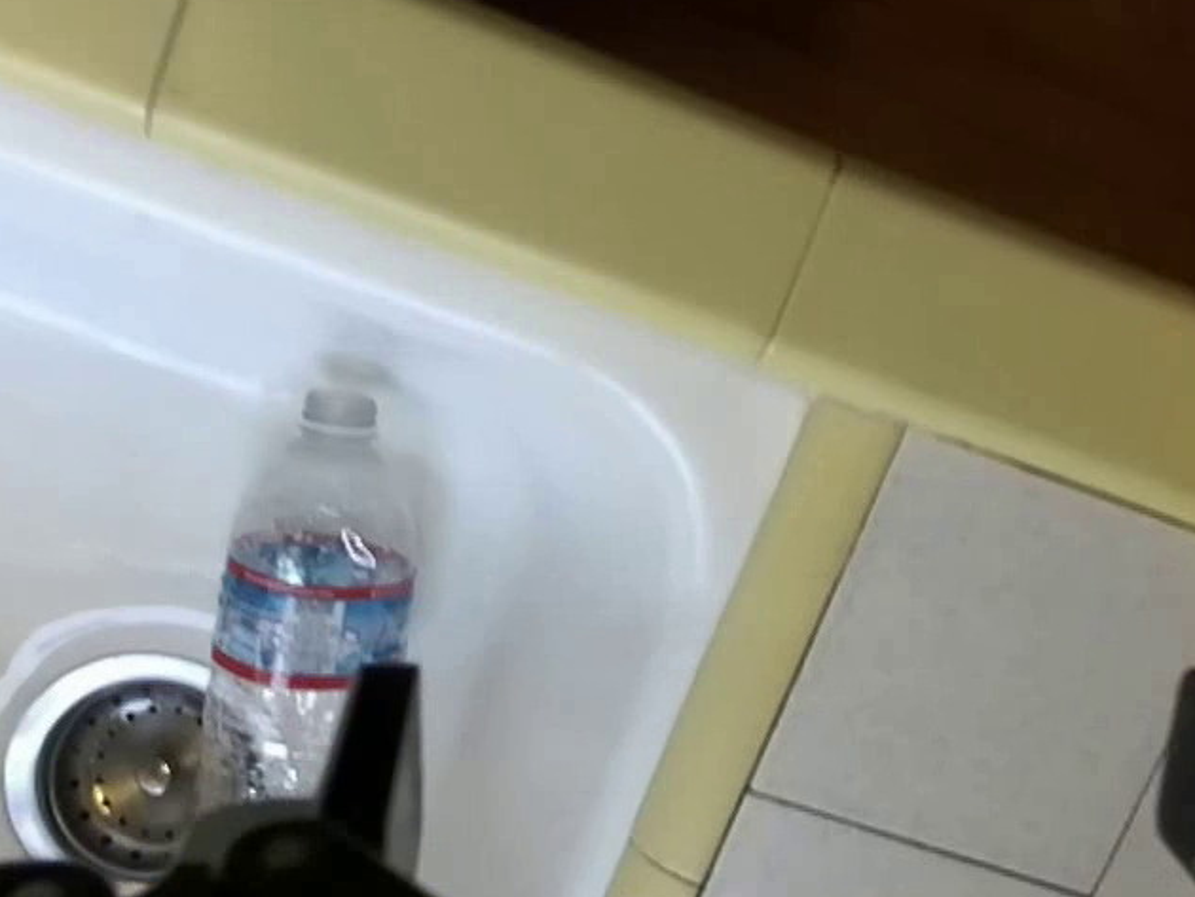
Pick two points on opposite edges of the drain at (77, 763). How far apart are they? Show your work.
Real size ≈ 7.7 cm
Opposite edges: (4, 759), (197, 772)
Apparent size = √((197 − 4)² + (772 − 759)²) = 193 px
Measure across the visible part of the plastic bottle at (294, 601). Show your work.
Real size ≈ 6.7 cm
Opposite edges: (223, 590), (406, 619)
Apparent size = √((406 − 223)² + (619 − 590)²) = 185 px
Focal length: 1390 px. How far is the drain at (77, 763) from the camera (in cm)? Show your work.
Depth = focal length × real size ÷ apparent size = 1390 × 7.7 ÷ 193 = 55.5 cm
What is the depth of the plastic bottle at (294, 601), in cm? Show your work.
Depth = focal length × real size ÷ apparent size = 1390 × 6.7 ÷ 185 = 50.3 cm
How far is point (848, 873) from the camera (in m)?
0.388
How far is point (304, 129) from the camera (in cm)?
33.2
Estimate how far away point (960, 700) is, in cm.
38.2
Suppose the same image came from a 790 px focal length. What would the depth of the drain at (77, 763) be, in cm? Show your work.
Depth = focal length × real size ÷ apparent size = 790 × 7.7 ÷ 193 = 31.5 cm
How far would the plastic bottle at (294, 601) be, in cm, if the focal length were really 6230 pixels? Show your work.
Depth = focal length × real size ÷ apparent size = 6230 × 6.7 ÷ 185 = 225.6 cm
